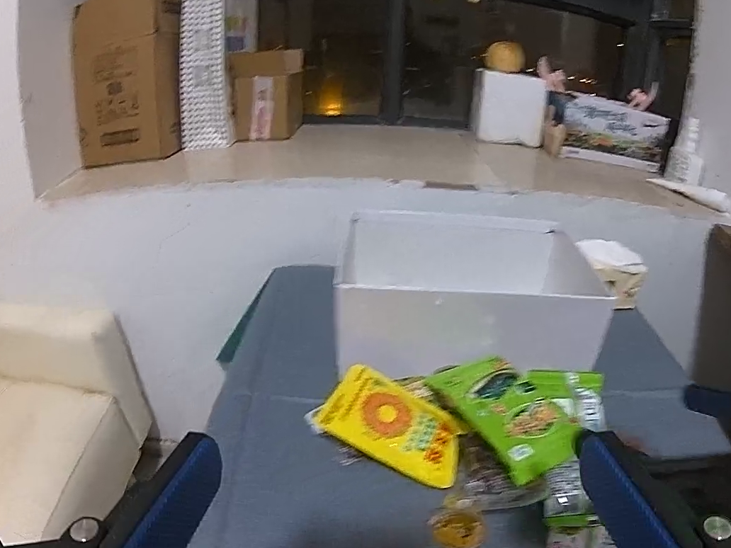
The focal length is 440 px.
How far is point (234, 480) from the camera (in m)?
0.344
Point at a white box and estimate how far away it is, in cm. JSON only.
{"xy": [508, 104], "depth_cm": 94.9}
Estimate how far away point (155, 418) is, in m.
0.935
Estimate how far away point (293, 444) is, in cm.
38.6
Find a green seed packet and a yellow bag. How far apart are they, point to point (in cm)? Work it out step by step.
Green seed packet: pixel (528, 418), depth ≈ 34.8 cm
Yellow bag: pixel (367, 411), depth ≈ 37.8 cm
Gap across the image ≈ 13.6 cm
Depth gap = 37.8 − 34.8 = 3.0 cm
Straight-line distance = √(gap across the image² + depth gap²) = √(13.6² + 3.0²) = 13.9 cm
